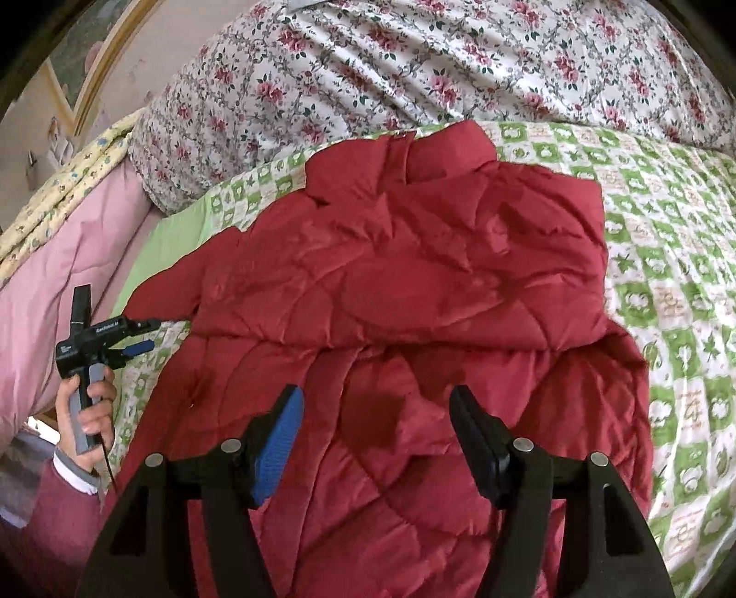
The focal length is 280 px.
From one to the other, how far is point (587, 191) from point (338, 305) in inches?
9.70

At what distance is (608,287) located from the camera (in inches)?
7.14

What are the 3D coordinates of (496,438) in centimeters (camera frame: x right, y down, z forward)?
(3.8, 3.8, 7.5)

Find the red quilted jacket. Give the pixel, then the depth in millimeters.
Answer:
[391,285], 207 millimeters

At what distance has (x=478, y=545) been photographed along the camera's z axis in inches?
4.05

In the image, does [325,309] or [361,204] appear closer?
[325,309]

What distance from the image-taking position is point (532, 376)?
0.151 meters

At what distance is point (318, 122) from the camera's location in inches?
15.53

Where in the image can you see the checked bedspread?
[667,258]

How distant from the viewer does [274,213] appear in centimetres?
36.5

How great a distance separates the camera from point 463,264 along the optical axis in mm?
209

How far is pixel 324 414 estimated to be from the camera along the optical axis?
19.5 centimetres

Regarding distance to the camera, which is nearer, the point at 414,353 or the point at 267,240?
the point at 414,353

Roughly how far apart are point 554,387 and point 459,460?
0.237ft

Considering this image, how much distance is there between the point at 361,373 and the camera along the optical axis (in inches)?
7.96

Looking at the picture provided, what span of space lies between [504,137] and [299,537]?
50.0 cm

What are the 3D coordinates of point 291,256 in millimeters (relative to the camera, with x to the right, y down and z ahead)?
(-79, -57, 265)

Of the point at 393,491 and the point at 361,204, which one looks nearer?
the point at 393,491

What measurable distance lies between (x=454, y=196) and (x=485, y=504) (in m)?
0.226
